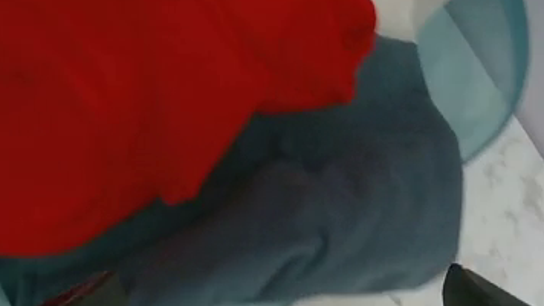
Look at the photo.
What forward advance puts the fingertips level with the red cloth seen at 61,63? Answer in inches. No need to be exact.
3 inches.

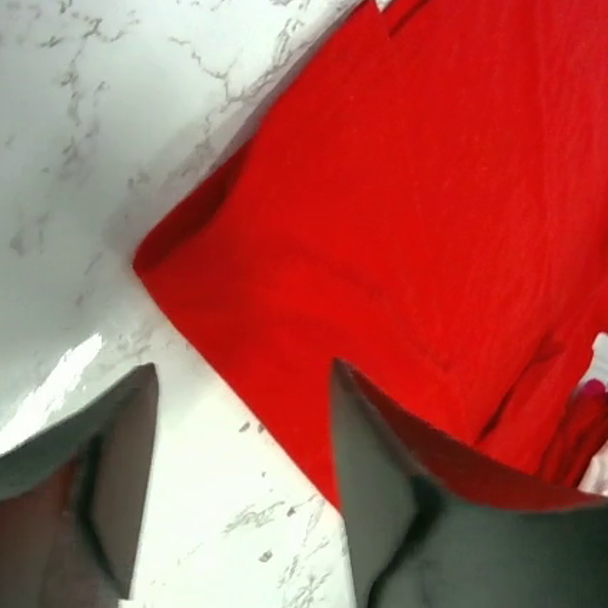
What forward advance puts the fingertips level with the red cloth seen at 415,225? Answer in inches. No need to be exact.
4 inches.

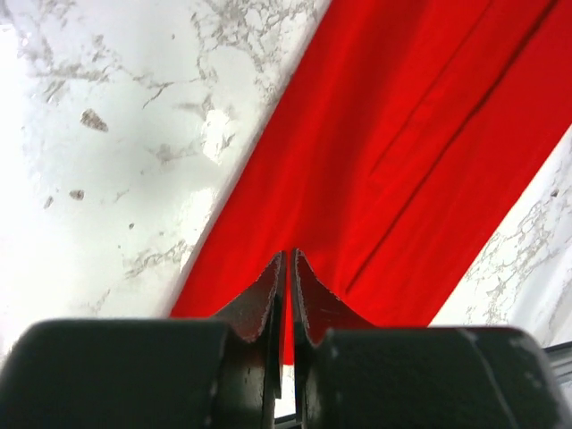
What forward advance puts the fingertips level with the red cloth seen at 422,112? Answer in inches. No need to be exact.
4 inches.

